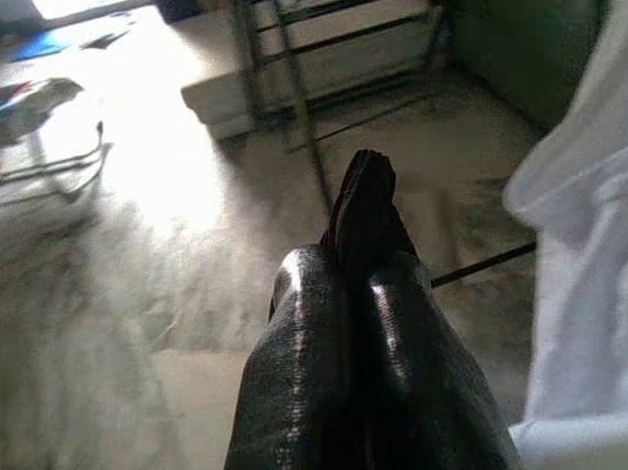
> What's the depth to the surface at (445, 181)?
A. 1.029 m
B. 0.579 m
A
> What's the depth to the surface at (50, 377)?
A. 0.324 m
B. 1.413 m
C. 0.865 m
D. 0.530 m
C
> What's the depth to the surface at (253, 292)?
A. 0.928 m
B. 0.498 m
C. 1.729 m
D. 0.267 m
A
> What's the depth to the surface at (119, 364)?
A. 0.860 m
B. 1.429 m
A
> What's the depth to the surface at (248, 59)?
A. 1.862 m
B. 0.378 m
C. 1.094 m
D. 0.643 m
C
